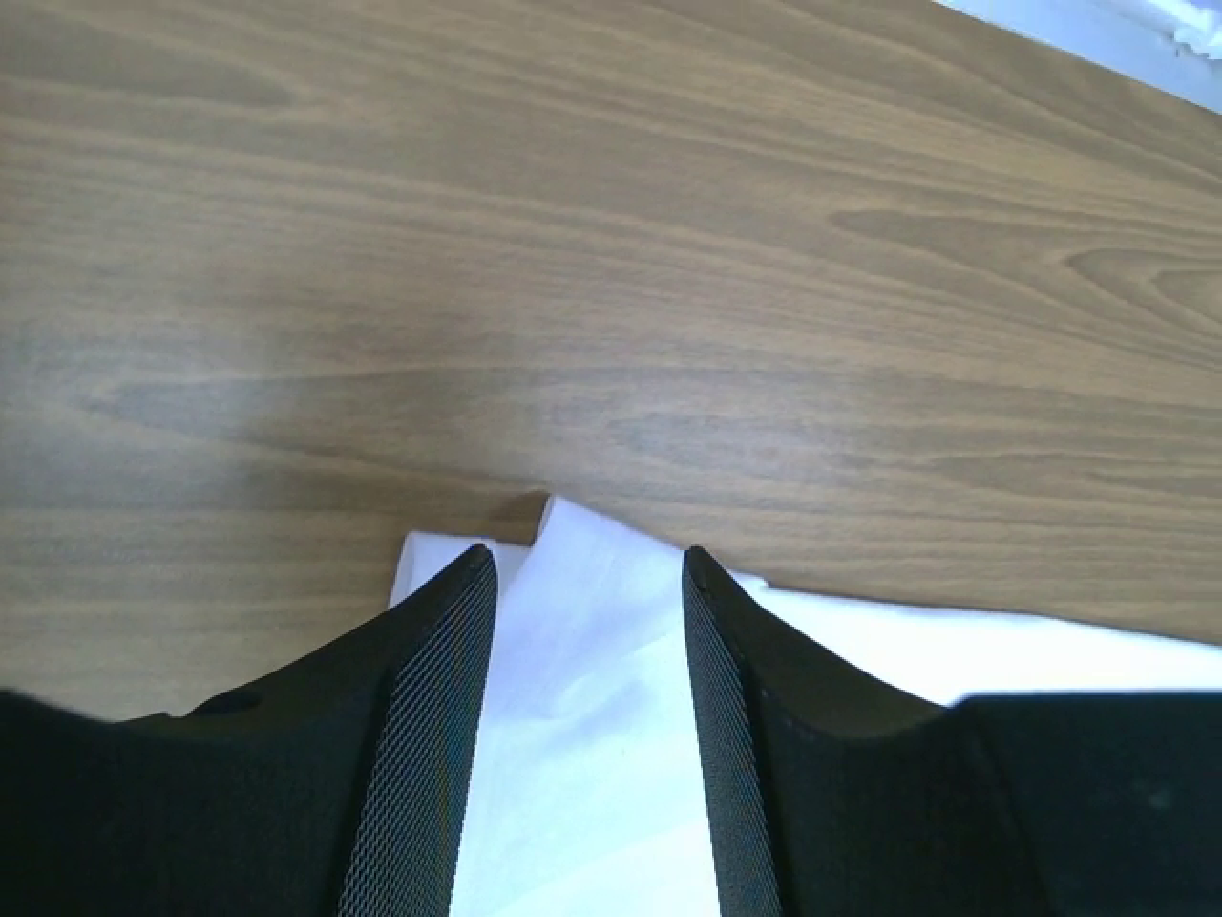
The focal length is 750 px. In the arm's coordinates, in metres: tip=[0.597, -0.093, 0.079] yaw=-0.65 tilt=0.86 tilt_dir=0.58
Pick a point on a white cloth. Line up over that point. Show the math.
White cloth: at (587, 826)
Spot straight below the gripper: (519, 524)
Offset right in the image ≈ 0.019 m
Offset up in the image ≈ -0.090 m
Image right, in the arm's axes = (cos(yaw), sin(yaw)) = (cos(-0.65), sin(-0.65)) = (0.796, -0.605)
Image up, in the arm's axes = (-sin(yaw), cos(yaw)) = (0.605, 0.796)
Move = offset right × image right + offset up × image up = 0.019 × (0.796, -0.605) + (-0.090) × (0.605, 0.796) = (-0.039, -0.083) m
Target = tip + move = (0.597, -0.093) + (-0.039, -0.083) = (0.558, -0.176) m
Length of the move = √((-0.039)² + (-0.083)²) = 0.092 m
Lined up before the move (within 0.02 m)? 0.092 ≥ 0.02, so no
